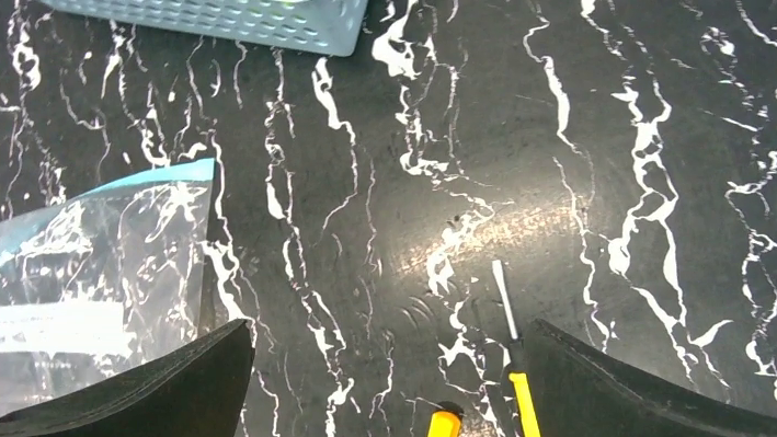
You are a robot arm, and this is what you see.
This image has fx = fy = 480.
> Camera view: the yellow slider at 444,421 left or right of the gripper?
Right
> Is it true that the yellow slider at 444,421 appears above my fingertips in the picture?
No
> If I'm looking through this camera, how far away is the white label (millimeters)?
372 millimetres
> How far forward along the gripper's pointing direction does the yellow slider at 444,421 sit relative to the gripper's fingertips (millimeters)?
31 millimetres
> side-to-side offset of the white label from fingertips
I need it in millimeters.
246 millimetres to the left
